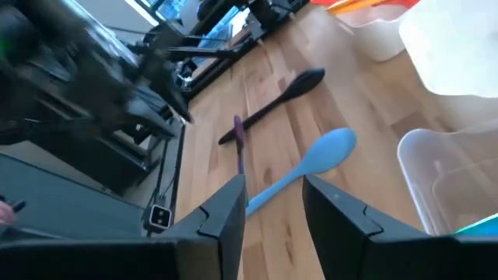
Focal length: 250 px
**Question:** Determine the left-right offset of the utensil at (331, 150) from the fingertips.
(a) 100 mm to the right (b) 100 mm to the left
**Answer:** a

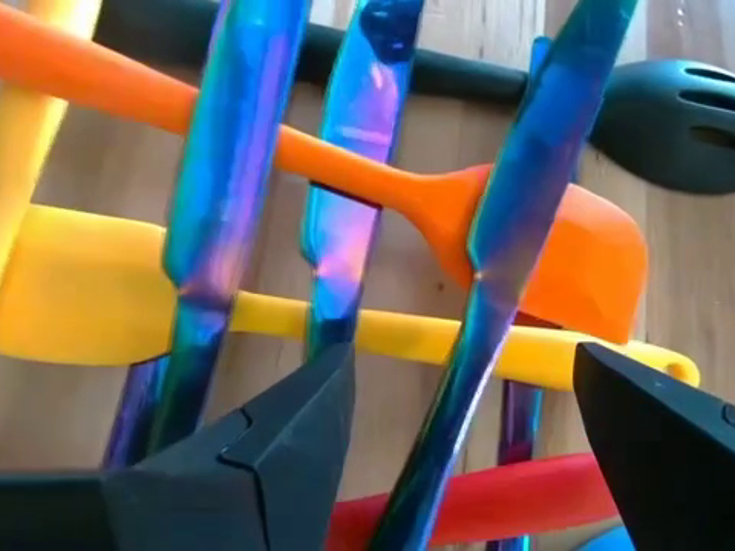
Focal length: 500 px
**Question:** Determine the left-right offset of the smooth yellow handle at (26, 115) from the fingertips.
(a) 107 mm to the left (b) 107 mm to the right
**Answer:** a

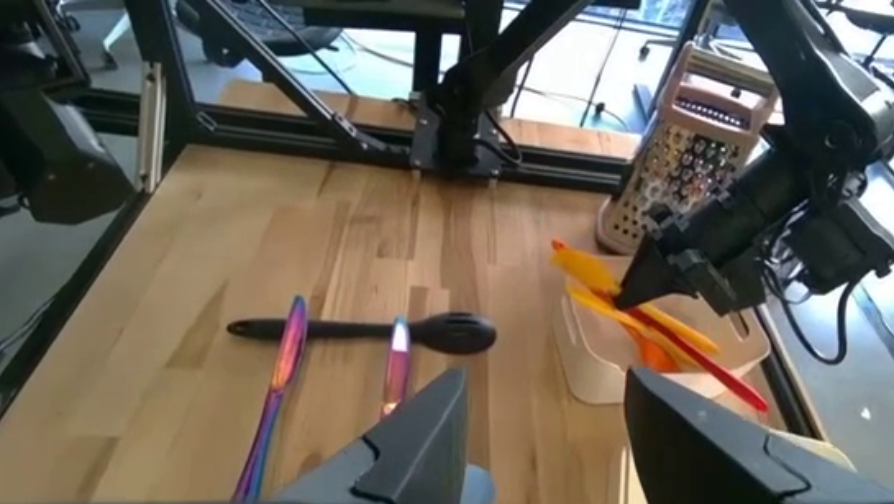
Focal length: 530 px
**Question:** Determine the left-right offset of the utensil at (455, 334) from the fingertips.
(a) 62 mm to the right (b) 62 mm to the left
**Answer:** b

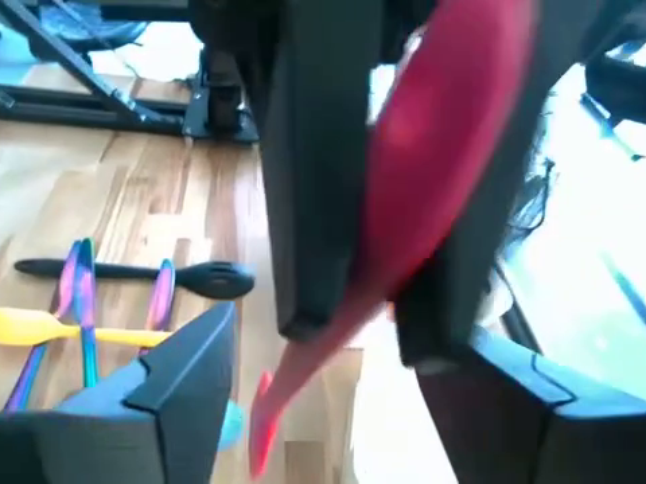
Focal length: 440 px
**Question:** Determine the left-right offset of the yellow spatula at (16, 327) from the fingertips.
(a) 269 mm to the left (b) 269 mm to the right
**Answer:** a

